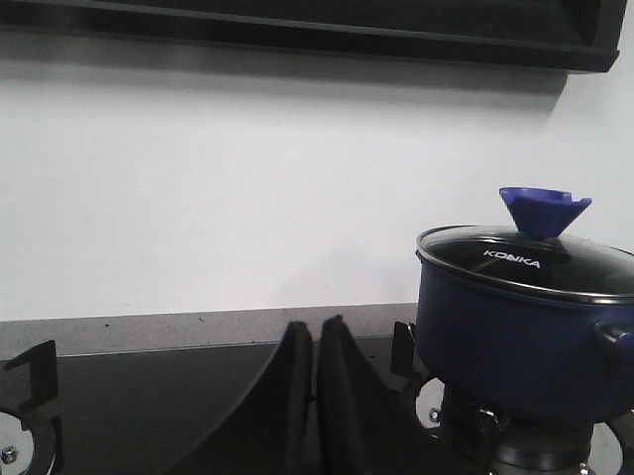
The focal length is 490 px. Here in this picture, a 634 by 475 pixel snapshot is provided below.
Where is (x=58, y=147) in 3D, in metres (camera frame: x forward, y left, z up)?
(0.505, 0.265, 0.072)

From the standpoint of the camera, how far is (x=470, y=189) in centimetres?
62.8

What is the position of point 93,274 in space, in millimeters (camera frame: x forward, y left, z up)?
(542, 247, -63)

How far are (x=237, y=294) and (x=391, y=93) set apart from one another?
0.301 meters

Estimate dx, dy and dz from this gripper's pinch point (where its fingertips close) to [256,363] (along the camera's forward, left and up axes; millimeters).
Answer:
(353, 59, -107)

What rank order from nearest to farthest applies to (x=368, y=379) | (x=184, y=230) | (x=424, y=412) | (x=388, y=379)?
(x=368, y=379), (x=424, y=412), (x=388, y=379), (x=184, y=230)

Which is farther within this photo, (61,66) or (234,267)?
(234,267)

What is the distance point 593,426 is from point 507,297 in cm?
18.2

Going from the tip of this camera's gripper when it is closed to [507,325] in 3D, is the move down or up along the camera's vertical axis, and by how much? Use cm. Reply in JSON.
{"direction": "down", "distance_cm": 3.2}

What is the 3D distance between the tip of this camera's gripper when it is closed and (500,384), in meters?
0.230

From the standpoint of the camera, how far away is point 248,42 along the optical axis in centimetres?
46.6

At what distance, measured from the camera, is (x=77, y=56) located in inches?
19.29

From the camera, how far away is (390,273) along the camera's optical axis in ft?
2.056

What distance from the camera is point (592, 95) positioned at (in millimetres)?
639

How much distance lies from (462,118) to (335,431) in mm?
577

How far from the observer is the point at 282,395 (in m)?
0.079

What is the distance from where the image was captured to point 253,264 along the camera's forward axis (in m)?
0.582

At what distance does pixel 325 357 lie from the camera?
3.76 inches

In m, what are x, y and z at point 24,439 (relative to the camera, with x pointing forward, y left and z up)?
(0.342, 0.204, -0.154)

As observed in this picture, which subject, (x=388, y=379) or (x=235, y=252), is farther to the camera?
(x=235, y=252)

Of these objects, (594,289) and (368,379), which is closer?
(368,379)

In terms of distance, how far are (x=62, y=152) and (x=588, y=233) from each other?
668mm

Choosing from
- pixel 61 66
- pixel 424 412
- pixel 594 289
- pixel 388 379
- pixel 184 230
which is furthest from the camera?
pixel 184 230

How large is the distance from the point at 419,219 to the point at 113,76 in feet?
1.267

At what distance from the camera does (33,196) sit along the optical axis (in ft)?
1.672

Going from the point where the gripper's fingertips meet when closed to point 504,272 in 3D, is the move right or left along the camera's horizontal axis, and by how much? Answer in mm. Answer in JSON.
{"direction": "right", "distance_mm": 115}

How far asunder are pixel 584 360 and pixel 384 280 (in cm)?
34.6
